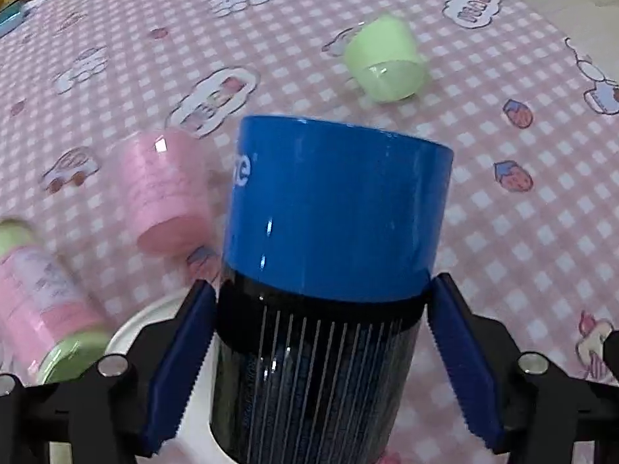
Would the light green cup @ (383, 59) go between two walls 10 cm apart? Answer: Yep
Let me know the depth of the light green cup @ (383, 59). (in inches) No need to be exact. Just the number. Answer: 11
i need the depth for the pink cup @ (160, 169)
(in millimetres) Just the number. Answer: 240
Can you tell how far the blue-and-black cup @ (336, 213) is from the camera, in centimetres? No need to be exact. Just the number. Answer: 9
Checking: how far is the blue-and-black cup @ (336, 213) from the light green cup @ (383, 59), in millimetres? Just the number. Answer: 223
